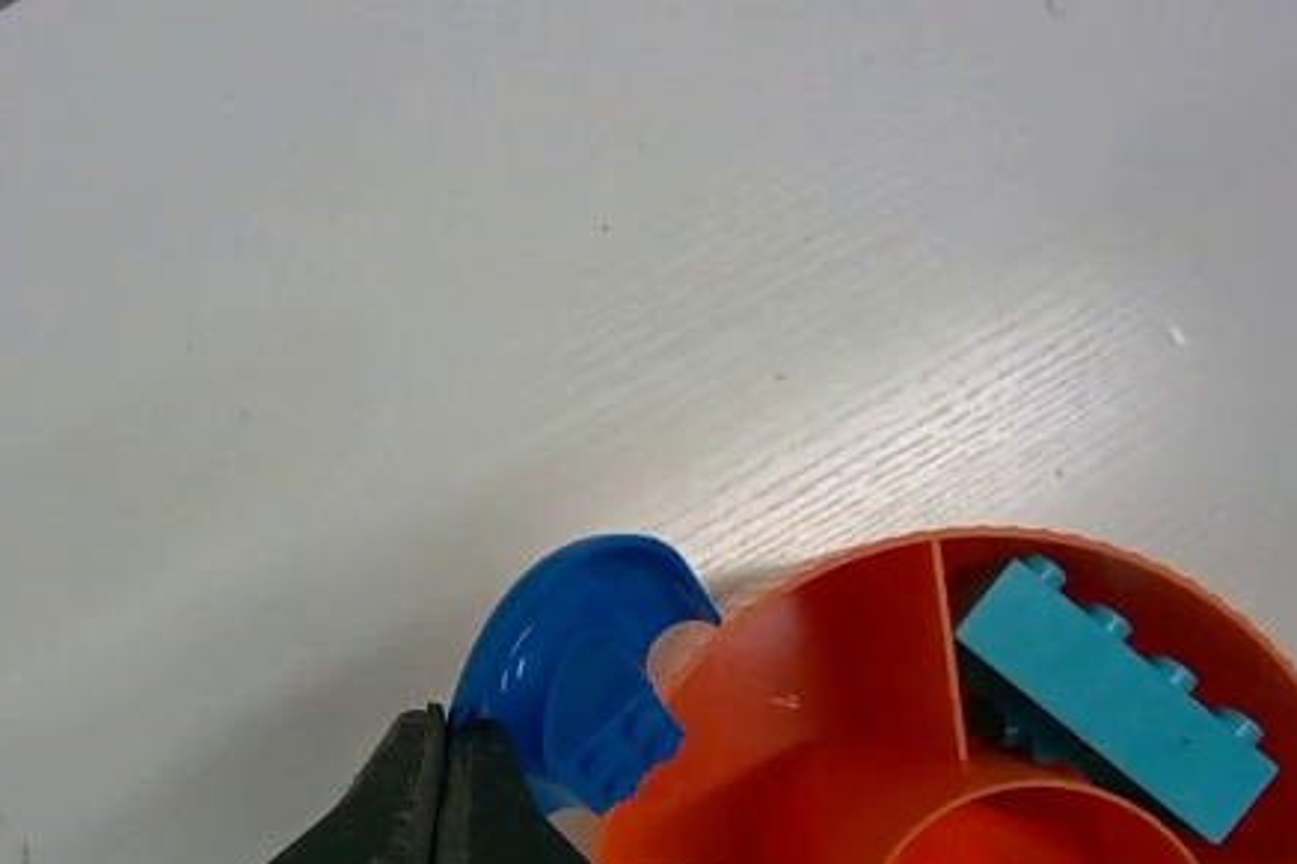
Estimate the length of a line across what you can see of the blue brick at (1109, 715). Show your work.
Physical size ≈ 6.3 cm
Edge pixels: (974, 608), (1239, 818)
Size in the image = √((1239 − 974)² + (818 − 608)²) = 338 px
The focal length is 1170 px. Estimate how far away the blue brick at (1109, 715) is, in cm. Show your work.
Distance from the camera = focal length × physical size ÷ size in the image = 1170 × 6.3 ÷ 338 = 21.8 cm
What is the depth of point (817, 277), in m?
0.309
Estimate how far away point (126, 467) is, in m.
0.315
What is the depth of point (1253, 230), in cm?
30.5
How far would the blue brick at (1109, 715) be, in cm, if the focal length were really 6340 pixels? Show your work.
Distance from the camera = focal length × physical size ÷ size in the image = 6340 × 6.3 ÷ 338 = 118.2 cm
